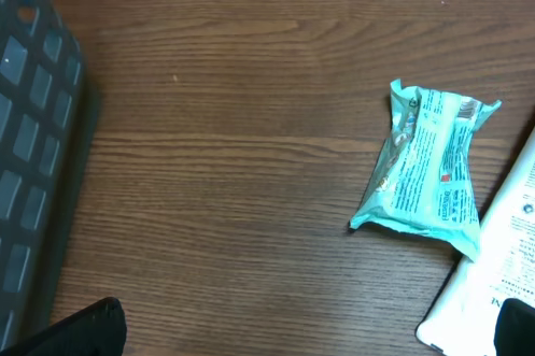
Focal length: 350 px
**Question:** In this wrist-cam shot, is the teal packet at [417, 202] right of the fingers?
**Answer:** Yes.

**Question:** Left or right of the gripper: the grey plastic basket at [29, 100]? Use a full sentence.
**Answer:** Horizontally, the grey plastic basket at [29, 100] is offset from the gripper to the left.

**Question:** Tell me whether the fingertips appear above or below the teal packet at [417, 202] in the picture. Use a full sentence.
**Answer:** In the picture, the fingertips are below the teal packet at [417, 202].

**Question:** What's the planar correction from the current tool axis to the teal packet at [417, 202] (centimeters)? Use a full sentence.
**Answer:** The alignment correction needed for the teal packet at [417, 202] in gripper coordinates is 7.0 centimeters to the right and 2.8 centimeters down.

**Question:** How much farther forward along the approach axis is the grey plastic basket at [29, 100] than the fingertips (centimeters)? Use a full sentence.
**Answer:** Looking down the gripper's axis, the fingertips are behind the grey plastic basket at [29, 100] by 13.6 centimeters.

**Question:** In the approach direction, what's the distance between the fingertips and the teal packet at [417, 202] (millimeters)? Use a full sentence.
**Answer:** In the pointing direction, the distance still to close between the jaws and the teal packet at [417, 202] is 124 millimeters.

